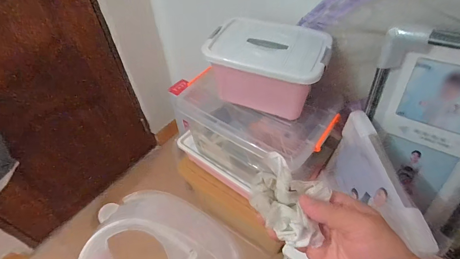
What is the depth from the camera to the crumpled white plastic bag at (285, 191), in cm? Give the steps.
Edges: (250, 192), (324, 238)
True size parallel to the image plane ≈ 8.7 cm
Apparent size = √((324 − 250)² + (238 − 192)²) = 87 px
Focal length ≈ 270 px
Distance from the camera = focal length × true size ÷ apparent size = 270 × 8.7 ÷ 87 = 27.0 cm
